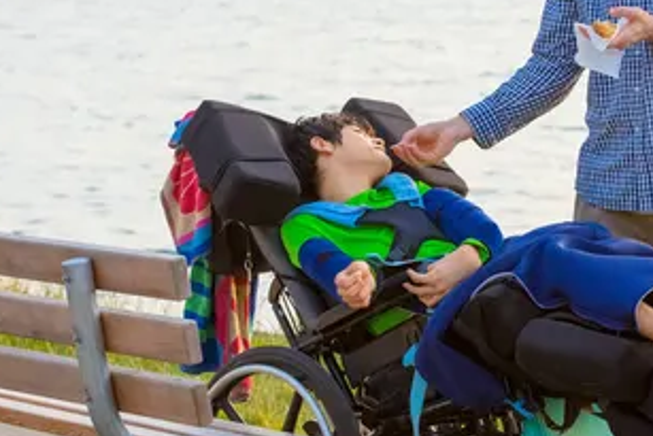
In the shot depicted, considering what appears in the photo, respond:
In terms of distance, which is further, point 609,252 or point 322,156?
point 322,156

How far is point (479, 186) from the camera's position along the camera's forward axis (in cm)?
3820

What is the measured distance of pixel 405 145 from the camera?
8.62 metres

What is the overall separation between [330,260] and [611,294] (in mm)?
1314

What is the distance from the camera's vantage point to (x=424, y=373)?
7305 millimetres

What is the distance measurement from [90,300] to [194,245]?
1.44 m

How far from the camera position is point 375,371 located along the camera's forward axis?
797 cm

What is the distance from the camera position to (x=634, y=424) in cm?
683

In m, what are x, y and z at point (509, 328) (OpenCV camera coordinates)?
(0.38, 0.23, 7.08)

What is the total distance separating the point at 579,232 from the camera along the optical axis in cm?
727

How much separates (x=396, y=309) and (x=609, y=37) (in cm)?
82

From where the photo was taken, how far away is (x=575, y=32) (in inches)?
327

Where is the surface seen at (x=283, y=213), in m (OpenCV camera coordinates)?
(-0.10, -0.01, 8.30)

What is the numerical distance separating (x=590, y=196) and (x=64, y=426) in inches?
61.9

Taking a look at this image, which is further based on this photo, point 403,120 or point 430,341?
point 403,120

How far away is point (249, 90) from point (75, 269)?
47.7 m

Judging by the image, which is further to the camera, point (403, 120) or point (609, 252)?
point (403, 120)

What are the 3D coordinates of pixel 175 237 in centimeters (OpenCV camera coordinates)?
(-38, 5, 862)

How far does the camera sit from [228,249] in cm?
863

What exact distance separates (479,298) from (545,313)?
0.53 feet

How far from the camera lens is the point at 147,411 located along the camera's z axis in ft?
23.7
